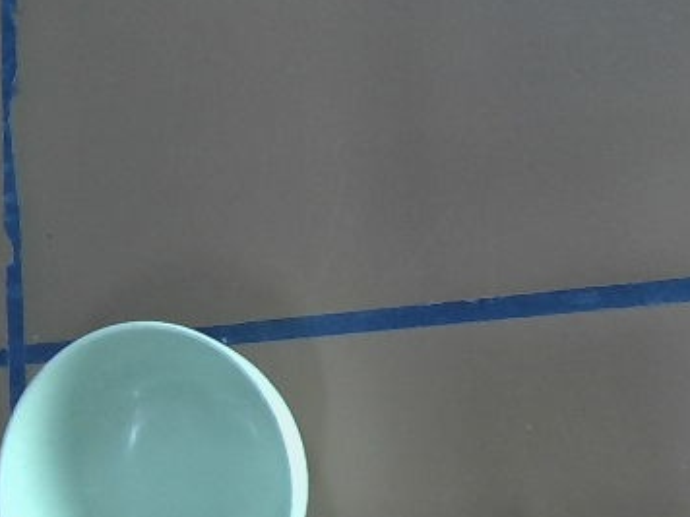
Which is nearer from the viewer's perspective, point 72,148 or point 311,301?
point 311,301

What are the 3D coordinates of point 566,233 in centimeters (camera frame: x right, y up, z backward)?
(9.5, 1.1, -37.7)

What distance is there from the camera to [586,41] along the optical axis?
382mm

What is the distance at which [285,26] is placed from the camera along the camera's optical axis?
431 mm

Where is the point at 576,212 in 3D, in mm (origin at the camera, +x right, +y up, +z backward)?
(99, 20, -377)

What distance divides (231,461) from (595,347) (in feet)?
0.564

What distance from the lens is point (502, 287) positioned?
38.4 cm

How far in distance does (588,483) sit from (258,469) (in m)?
0.146

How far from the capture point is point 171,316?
17.24 inches

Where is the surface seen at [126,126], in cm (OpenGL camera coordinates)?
(-10.7, 6.5, -45.5)

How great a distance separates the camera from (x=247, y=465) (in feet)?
1.347

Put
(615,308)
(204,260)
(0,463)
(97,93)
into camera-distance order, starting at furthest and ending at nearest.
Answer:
(97,93) > (204,260) > (0,463) > (615,308)

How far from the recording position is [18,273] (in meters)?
0.468

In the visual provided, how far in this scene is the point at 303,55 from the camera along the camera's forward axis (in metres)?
0.427

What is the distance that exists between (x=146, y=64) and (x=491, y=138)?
7.03 inches

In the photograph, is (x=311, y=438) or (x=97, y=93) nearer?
(x=311, y=438)

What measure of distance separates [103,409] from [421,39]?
22.3 cm

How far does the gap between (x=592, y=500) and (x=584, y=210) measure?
4.80 inches

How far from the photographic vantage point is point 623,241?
0.369 meters

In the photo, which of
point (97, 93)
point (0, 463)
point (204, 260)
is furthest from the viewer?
point (97, 93)

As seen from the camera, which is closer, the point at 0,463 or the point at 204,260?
the point at 0,463

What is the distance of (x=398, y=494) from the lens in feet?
1.284

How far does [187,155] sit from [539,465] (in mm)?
221
